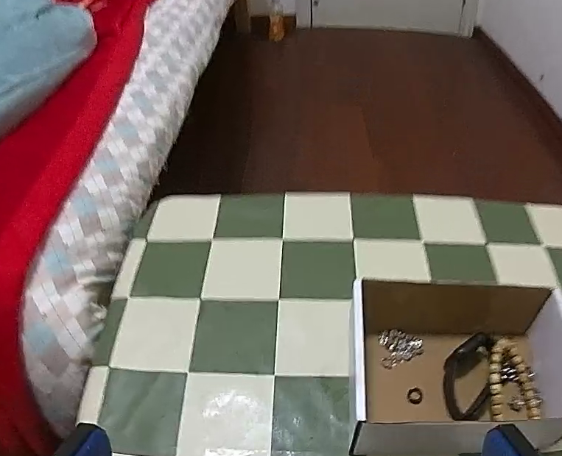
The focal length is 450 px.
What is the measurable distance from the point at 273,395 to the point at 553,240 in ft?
1.245

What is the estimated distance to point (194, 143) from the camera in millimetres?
1464

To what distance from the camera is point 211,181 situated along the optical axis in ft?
4.291

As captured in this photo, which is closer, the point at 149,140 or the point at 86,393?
the point at 86,393

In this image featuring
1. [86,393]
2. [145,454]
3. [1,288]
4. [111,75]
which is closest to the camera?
[145,454]

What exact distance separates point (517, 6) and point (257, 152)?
1.397 metres

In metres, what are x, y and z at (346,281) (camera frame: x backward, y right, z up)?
(-0.444, 0.065, -0.053)

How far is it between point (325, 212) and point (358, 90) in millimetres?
1306

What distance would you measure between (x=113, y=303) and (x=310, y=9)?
215.4 cm

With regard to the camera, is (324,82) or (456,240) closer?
(456,240)

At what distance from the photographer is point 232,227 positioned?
508mm

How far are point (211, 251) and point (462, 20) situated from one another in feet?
7.501

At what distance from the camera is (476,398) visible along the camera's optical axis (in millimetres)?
339

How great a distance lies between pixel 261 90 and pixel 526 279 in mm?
1449

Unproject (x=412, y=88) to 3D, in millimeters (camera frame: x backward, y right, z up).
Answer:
(-1713, 521, 575)

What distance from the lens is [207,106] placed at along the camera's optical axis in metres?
1.641

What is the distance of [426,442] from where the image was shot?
0.946ft

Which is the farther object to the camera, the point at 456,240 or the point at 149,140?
the point at 149,140

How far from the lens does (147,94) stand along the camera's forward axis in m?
0.752

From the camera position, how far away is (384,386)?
358mm

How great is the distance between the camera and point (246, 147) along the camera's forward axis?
4.683 feet

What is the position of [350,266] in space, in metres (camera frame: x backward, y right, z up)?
(-0.458, 0.072, -0.039)

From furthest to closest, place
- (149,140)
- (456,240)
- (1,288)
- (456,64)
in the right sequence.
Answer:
(456,64)
(149,140)
(456,240)
(1,288)
